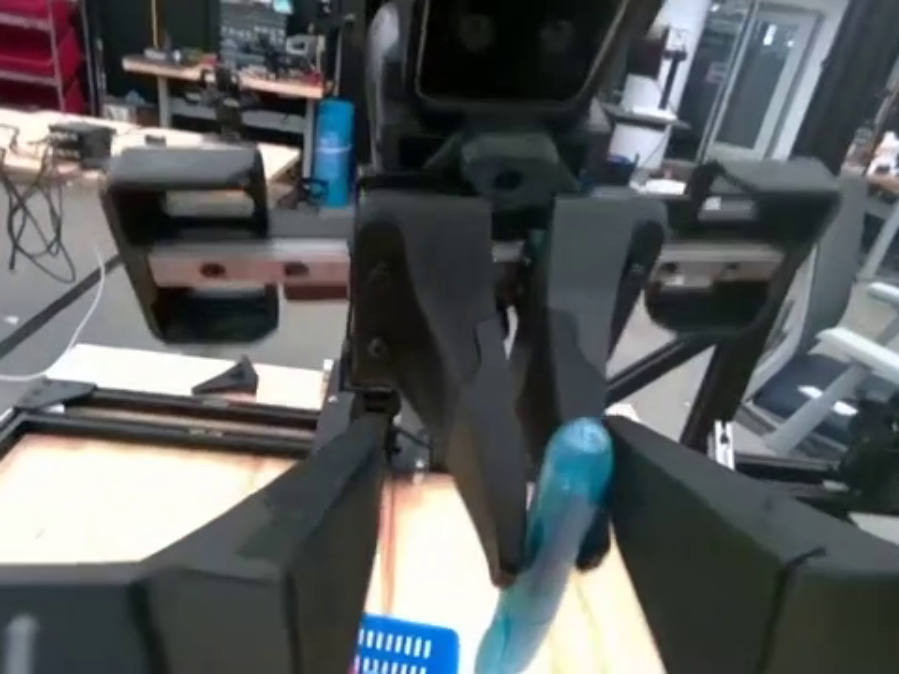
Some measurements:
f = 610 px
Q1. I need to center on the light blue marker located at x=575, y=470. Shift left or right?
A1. It's right for the light blue marker located at x=575, y=470.

